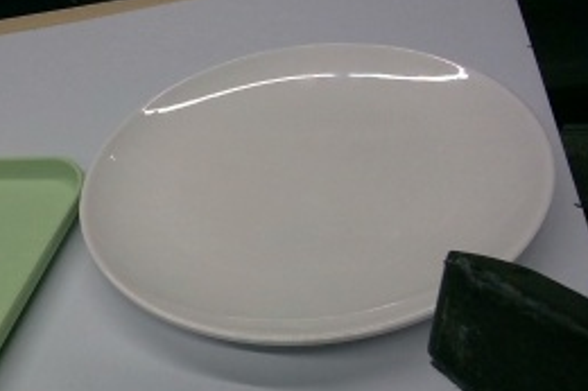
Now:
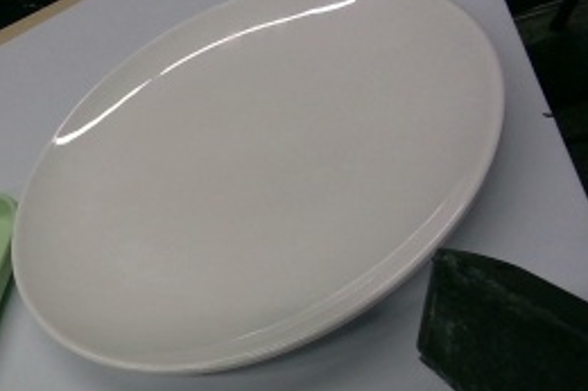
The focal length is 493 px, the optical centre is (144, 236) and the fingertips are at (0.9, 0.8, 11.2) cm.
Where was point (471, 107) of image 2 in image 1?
[526, 186]
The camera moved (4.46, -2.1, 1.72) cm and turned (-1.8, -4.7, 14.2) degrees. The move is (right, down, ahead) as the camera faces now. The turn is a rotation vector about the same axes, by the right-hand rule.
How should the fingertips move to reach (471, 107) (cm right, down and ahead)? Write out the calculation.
Match in image 1: (526, 186)
Lens distortion: small
Without the rotation = (526, 186) rotated by (1.8, 4.7, -14.2) degrees = (569, 62)
Shift in x = 569 - 471 = 98 px
Pixels from centre = 569 - 144 = 425 px
Depth = (focal length × move right - pixels from centre × move ahead) / shift = (493 × 4.46 - 425 × 1.72) / 98 = (2198.78 - 731) / 98 = 1467.78 / 98 = 15.0 cm
Right of the camera ≈ 10.1 cm
Down from the camera ≈ -4.0 cm
From the fingertips = (right, down, depth) - fingertips = (10.1, -4.0, 15.0) - (0.9, 0.8, 11.2) = (9.2, -4.8, 3.8) cm
Between the fingers? no
